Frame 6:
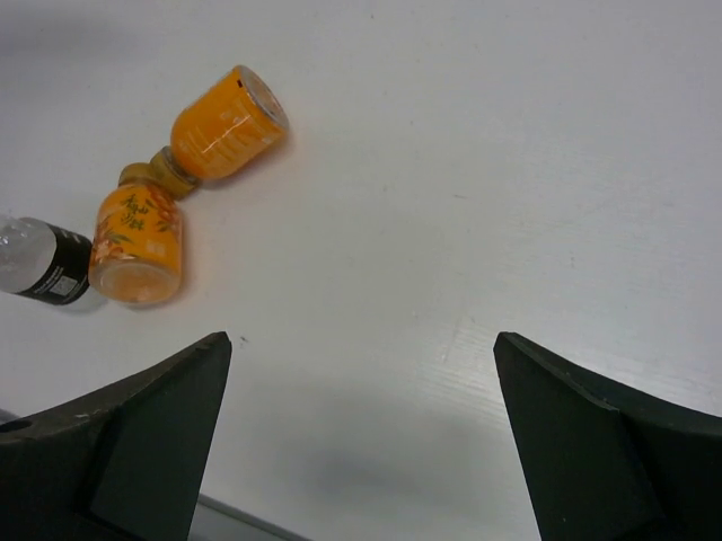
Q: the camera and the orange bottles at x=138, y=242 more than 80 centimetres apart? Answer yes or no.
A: No.
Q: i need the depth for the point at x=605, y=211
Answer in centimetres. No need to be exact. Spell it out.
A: Thirty-three centimetres.
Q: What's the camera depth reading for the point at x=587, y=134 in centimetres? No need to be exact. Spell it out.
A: Thirty-five centimetres.
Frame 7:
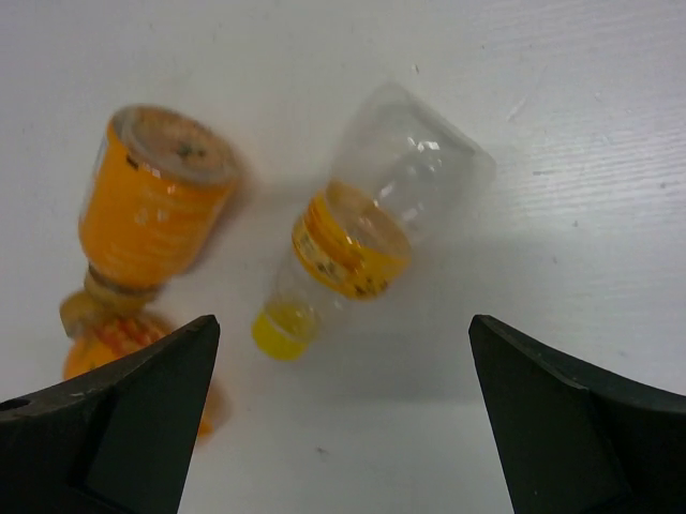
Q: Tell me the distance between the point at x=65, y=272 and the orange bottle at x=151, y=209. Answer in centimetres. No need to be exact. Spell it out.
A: Sixteen centimetres.
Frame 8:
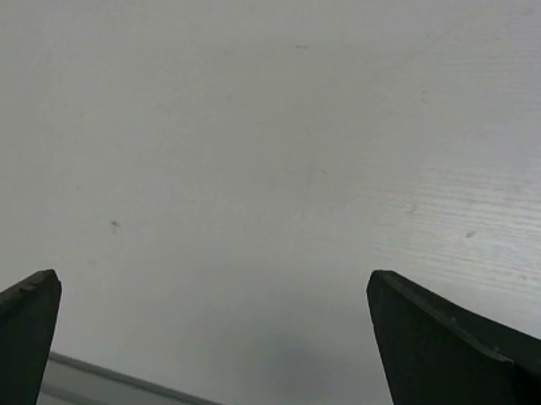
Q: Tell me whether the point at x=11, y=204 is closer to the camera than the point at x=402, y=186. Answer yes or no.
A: No.
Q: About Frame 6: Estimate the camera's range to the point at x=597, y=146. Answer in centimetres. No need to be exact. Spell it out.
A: Thirty-five centimetres.
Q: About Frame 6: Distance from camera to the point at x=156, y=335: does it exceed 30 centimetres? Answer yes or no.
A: Yes.
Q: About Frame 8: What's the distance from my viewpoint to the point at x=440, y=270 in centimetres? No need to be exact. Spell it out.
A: Thirty-four centimetres.
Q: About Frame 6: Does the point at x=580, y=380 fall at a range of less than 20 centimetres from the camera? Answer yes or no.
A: Yes.
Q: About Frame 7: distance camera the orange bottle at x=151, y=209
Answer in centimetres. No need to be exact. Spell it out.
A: Twenty centimetres.
